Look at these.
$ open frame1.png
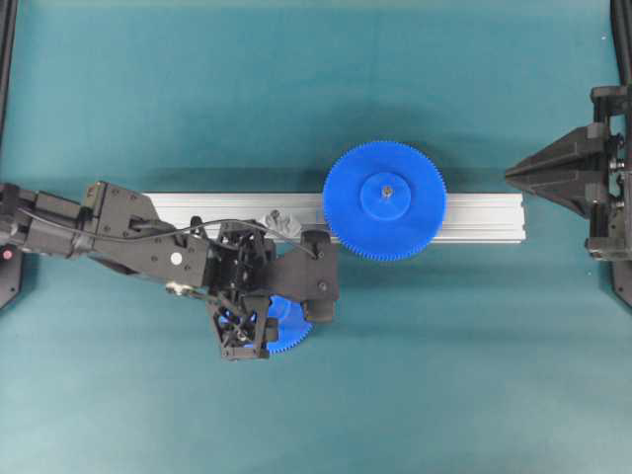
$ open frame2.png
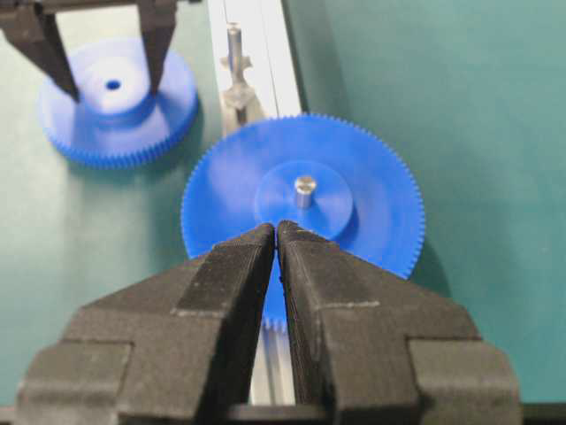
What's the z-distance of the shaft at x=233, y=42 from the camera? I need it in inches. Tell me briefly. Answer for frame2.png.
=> Somewhere near 15.5 inches.
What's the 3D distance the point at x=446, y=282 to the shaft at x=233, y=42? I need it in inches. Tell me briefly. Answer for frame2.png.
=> Approximately 8.6 inches.
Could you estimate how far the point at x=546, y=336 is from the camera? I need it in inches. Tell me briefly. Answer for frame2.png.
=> 14.7 inches from the camera.
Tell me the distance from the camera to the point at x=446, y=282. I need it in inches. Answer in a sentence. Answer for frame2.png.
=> The depth is 15.4 inches.
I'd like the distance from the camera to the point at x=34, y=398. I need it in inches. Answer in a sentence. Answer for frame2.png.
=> The camera is 2.7 inches from the point at x=34, y=398.
